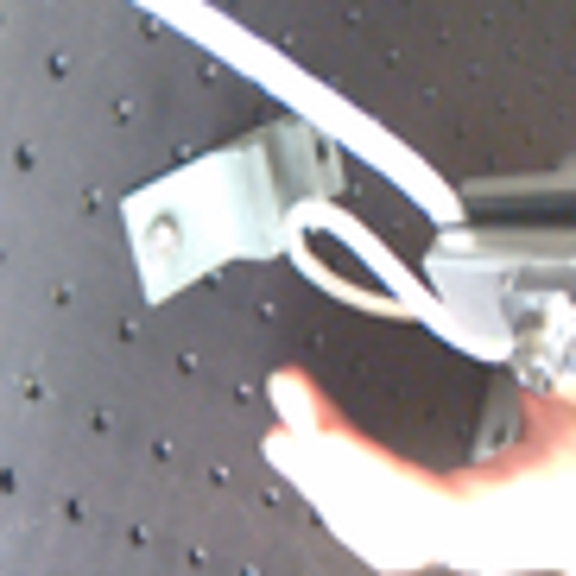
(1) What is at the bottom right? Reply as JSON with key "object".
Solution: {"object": "hand"}
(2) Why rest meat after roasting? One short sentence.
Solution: Resting helps the meat keep its juices when it is cut.
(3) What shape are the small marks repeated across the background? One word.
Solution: Round
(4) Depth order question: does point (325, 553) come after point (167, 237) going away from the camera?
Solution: Yes.
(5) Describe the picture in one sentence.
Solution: A hand reaches in near a metal device with white cables, in front of a dark perforated board with a metal bracket on it.
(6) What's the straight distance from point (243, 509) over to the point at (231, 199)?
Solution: Roughly 3.5 inches.
